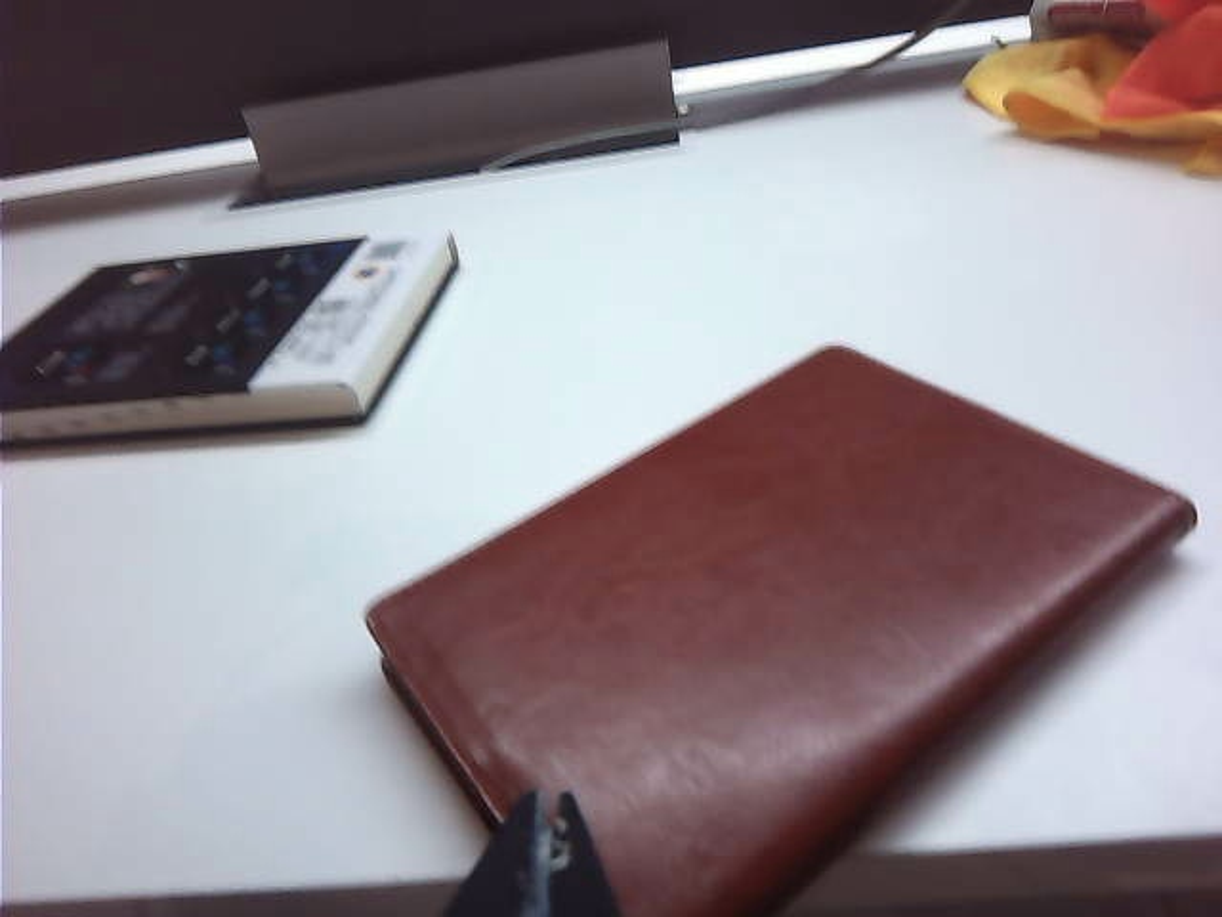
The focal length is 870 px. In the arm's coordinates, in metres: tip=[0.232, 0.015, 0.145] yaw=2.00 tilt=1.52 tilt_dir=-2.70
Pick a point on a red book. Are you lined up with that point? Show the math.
Red book: at (783, 612)
Spot straight below the gripper: below the image
Offset right in the image ≈ 0.032 m
Offset up in the image ≈ 0.123 m
Image right, in the arm's axes = (cos(yaw), sin(yaw)) = (cos(2.00), sin(2.00)) = (-0.416, 0.909)
Image up, in the arm's axes = (-sin(yaw), cos(yaw)) = (-0.909, -0.416)
Move = offset right × image right + offset up × image up = 0.032 × (-0.416, 0.909) + 0.123 × (-0.909, -0.416) = (-0.125, -0.022) m
New position = tip + move = (0.232, 0.015) + (-0.125, -0.022) = (0.107, -0.007) m
Length of the move = √((-0.125)² + (-0.022)²) = 0.127 m
Lined up (within 0.02 m)? 0.127 ≥ 0.02, so no
